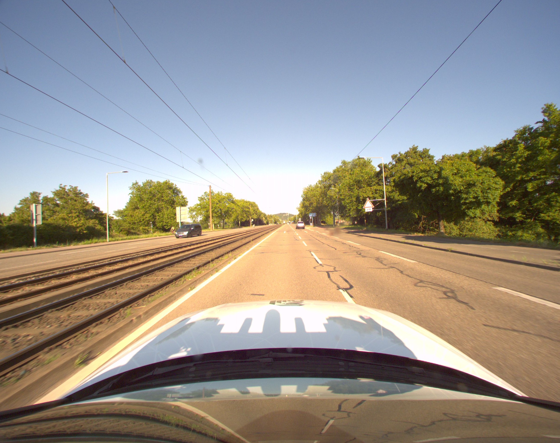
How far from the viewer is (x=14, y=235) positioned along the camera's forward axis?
18457 mm

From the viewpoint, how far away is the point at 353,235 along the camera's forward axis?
22445 mm

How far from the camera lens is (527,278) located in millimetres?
5271

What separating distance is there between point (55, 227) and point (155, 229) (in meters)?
38.7

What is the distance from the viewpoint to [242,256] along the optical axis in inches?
382

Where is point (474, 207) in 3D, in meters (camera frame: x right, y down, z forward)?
(13.81, -0.92, 15.18)

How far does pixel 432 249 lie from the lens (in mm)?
11063

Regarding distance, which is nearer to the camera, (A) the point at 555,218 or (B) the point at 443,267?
(B) the point at 443,267

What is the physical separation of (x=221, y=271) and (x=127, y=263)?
6.20 m

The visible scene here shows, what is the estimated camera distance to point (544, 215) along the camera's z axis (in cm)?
1876

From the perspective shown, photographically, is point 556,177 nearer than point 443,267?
No

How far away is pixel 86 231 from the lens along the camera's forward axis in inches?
1025

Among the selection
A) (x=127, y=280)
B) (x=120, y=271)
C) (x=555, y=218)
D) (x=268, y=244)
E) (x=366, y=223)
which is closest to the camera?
(x=127, y=280)

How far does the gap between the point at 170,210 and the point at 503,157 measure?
67.4m

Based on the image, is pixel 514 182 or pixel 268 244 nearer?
pixel 268 244

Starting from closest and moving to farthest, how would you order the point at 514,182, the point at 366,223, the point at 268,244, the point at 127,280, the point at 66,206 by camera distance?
1. the point at 127,280
2. the point at 268,244
3. the point at 514,182
4. the point at 66,206
5. the point at 366,223

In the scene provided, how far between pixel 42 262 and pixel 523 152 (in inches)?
1481

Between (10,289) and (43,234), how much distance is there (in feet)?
74.4

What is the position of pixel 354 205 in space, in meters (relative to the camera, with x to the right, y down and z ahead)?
(13.38, -2.74, 39.50)

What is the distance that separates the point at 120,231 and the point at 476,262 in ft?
147

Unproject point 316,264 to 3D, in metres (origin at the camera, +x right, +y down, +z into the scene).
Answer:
(1.17, 1.56, 7.56)

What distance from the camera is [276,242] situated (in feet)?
53.5

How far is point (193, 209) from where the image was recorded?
64655 mm
